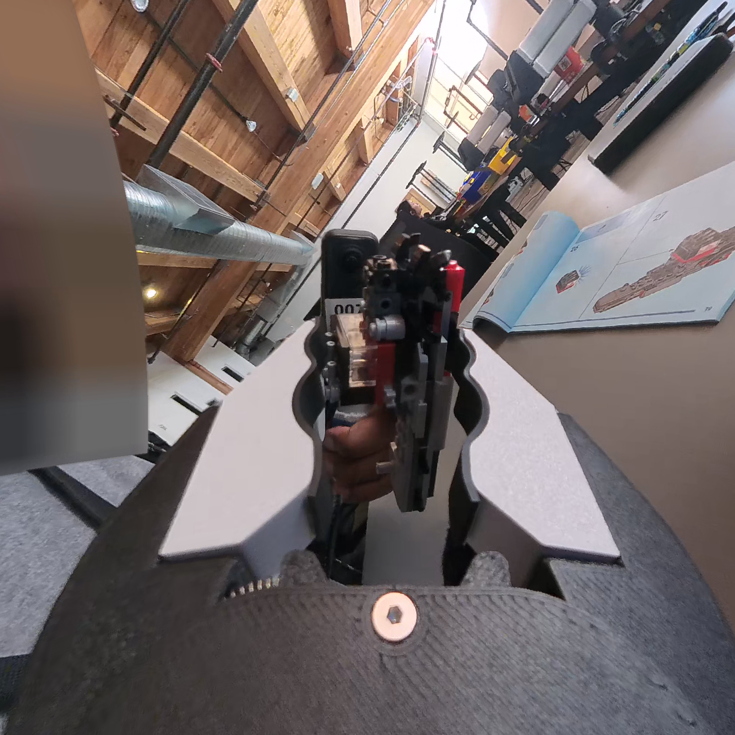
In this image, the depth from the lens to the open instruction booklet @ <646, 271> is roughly 21.6 centimeters.
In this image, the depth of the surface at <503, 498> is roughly 6.9 centimeters.
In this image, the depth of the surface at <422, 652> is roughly 4.7 centimeters.
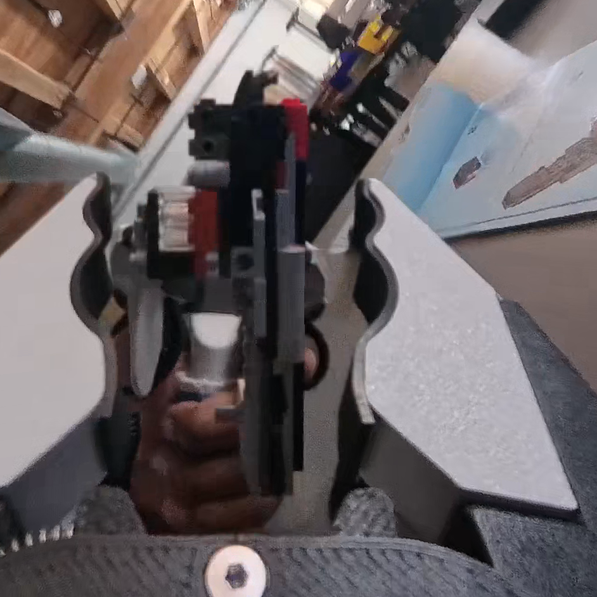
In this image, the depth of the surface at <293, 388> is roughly 15.6 centimeters.
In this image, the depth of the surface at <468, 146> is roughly 35.8 centimeters.
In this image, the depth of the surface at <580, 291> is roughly 19.3 centimeters.
